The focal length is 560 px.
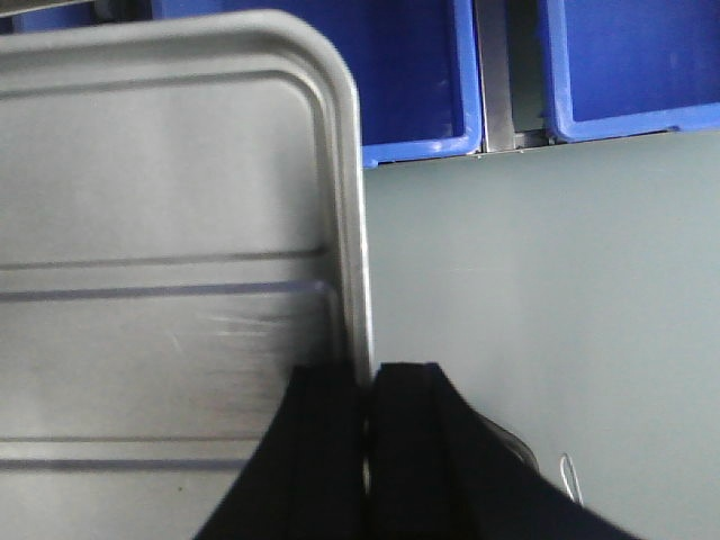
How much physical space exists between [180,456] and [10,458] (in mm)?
45

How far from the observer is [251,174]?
12.6 centimetres

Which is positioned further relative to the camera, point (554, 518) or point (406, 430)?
point (406, 430)

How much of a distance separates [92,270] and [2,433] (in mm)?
50

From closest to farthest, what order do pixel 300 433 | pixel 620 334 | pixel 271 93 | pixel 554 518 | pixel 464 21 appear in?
1. pixel 554 518
2. pixel 300 433
3. pixel 271 93
4. pixel 464 21
5. pixel 620 334

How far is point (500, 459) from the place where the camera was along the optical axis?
0.261 ft

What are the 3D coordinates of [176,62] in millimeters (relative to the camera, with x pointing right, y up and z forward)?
(-39, 40, 120)

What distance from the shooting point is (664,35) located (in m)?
0.725

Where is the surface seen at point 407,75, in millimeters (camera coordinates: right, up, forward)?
(69, 249, 793)

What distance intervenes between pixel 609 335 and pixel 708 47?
43.7 centimetres

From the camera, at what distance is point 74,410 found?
0.460ft

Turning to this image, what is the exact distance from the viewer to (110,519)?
0.145 m

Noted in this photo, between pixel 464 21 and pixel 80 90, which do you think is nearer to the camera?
pixel 80 90

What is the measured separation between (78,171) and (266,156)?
0.044 m

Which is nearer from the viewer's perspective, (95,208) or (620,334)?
(95,208)

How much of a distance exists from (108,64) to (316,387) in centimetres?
8.2

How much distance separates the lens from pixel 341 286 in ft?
0.416

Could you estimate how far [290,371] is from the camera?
0.132 meters

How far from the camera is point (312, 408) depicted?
0.098 meters

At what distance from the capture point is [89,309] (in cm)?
13.6

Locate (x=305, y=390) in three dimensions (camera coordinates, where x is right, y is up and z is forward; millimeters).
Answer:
(-10, -26, 105)

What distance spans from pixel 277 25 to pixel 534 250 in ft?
2.767

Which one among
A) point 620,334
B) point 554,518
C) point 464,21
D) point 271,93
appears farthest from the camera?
point 620,334
